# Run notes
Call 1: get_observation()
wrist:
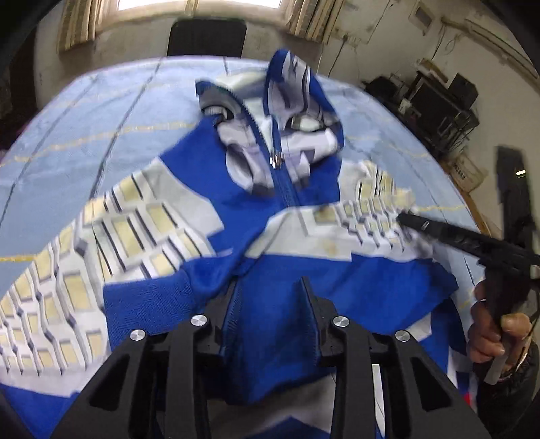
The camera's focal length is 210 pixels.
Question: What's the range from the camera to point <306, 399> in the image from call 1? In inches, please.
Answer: 3.7

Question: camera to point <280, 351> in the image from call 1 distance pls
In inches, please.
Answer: 3.8

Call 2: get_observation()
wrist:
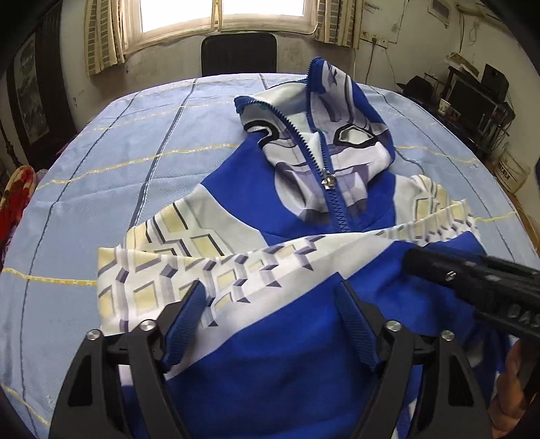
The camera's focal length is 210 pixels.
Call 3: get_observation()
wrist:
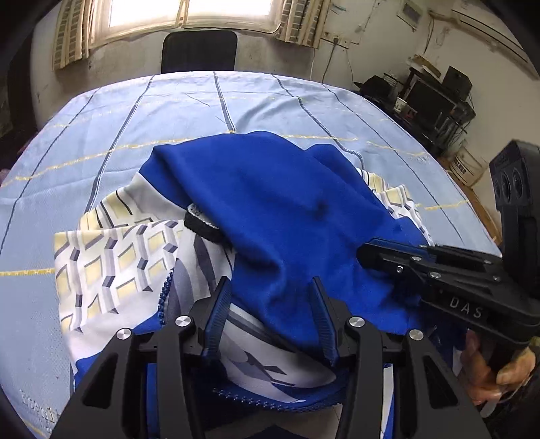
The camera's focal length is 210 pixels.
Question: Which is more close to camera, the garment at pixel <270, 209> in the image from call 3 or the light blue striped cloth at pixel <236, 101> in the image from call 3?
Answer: garment

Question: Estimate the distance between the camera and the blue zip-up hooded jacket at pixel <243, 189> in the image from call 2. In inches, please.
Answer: 6.3

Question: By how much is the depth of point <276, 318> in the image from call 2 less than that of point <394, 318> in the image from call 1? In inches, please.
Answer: 1.1

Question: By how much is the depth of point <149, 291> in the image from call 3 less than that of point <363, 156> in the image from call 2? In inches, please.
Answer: 3.0

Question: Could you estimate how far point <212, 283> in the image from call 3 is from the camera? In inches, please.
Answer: 4.0

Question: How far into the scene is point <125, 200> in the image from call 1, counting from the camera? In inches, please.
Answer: 4.7

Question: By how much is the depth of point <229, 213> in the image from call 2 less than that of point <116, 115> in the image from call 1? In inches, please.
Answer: 2.0

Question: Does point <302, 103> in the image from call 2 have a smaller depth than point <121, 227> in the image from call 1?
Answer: no

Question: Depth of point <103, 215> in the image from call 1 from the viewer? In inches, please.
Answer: 4.2

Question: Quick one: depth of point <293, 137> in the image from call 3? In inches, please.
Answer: 10.5

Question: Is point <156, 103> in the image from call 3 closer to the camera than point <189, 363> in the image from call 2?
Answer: no

